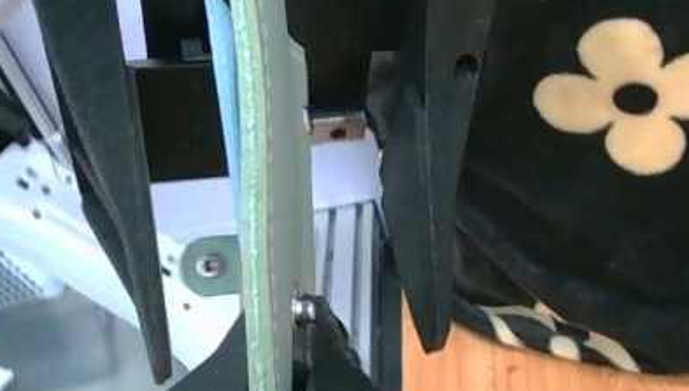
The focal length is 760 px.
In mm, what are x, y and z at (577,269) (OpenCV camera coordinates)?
(165, 52, 538)

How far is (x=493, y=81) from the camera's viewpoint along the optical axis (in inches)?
19.27

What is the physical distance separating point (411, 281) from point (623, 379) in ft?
1.261

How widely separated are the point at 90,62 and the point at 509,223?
405mm

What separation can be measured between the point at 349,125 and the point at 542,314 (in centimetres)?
35.3

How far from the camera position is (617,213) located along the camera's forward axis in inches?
19.81

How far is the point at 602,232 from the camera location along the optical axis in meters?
0.514

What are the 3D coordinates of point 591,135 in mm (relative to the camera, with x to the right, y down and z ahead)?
(156, -38, 482)

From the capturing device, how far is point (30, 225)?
1.474 ft

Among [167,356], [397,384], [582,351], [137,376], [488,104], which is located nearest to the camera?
[167,356]

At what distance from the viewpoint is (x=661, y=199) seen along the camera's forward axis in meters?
0.492

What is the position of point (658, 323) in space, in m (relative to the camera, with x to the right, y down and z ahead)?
(0.218, 0.089, 0.528)

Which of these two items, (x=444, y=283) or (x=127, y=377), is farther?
(x=127, y=377)

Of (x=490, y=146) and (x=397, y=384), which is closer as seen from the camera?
(x=490, y=146)

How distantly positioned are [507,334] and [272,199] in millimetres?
536

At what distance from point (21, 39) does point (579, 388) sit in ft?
1.906

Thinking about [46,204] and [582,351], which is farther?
[582,351]

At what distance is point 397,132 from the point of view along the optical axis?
237 mm

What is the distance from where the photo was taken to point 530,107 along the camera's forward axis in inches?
19.29

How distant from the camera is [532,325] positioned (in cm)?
59.2

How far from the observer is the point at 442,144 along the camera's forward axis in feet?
0.716

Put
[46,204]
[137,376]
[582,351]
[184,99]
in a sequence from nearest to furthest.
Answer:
[184,99] < [46,204] < [582,351] < [137,376]

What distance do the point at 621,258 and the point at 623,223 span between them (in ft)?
0.092
